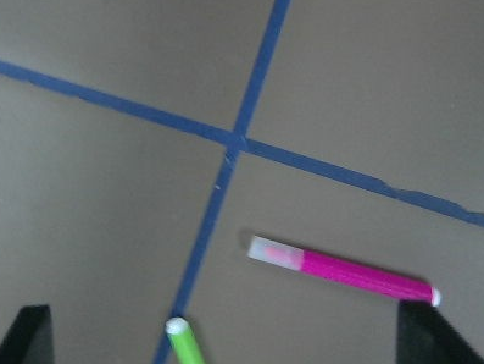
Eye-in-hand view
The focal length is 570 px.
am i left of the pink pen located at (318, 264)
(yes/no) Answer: Yes
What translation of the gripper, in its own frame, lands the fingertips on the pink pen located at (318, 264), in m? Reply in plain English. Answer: The TCP reaches the pink pen located at (318, 264) after a tool-frame translation of 0.084 metres to the right, 0.073 metres down and 0.225 metres forward.
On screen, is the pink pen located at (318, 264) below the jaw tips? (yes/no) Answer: No.
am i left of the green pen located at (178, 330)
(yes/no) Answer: No
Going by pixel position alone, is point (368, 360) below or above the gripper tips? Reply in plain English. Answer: In the 2D image, point (368, 360) is below the gripper tips.
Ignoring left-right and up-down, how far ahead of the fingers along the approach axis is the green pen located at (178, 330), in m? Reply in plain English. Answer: The forward distance from the fingertips along the gripper's pointing direction to the green pen located at (178, 330) is 0.231 metres.
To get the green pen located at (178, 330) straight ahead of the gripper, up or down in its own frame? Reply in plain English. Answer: For pointing at the green pen located at (178, 330), the required vertical shift in gripper coordinates is down.
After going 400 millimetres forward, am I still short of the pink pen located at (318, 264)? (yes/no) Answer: No
